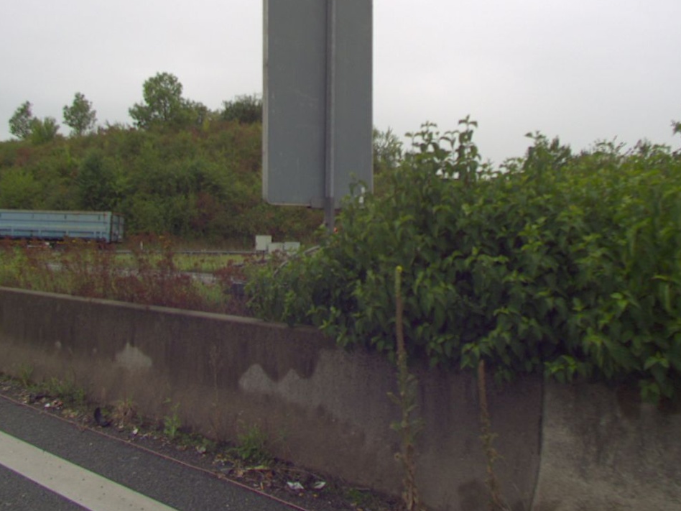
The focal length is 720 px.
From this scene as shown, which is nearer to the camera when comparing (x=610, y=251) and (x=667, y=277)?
(x=667, y=277)

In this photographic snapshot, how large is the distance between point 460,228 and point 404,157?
594 mm

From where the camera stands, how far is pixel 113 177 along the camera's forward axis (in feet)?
210

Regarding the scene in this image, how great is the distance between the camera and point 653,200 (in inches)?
147

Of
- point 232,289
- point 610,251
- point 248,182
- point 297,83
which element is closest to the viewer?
point 610,251

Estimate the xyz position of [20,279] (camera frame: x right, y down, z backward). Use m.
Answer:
(-3.50, 0.25, -7.61)

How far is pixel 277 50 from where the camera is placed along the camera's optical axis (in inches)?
204

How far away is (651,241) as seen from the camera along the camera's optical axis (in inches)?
130

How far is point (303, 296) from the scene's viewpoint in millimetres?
4719

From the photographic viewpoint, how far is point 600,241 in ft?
10.6

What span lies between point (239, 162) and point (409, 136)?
224 ft

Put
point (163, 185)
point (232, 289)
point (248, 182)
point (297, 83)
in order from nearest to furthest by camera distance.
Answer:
1. point (297, 83)
2. point (232, 289)
3. point (163, 185)
4. point (248, 182)

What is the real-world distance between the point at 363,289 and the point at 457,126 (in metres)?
1.03

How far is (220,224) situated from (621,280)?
61.6m

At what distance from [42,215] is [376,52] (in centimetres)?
5293

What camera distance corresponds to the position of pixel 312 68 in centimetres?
545

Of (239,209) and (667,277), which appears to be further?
(239,209)

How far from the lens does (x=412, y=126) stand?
3889 millimetres

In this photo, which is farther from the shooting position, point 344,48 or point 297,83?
point 344,48

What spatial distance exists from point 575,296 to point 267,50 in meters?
2.92

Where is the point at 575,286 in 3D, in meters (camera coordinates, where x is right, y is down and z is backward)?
(1.04, 0.13, -3.31)

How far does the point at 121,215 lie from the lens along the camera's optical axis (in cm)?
5324

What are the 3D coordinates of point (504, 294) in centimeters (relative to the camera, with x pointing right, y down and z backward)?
(75, 17, -341)
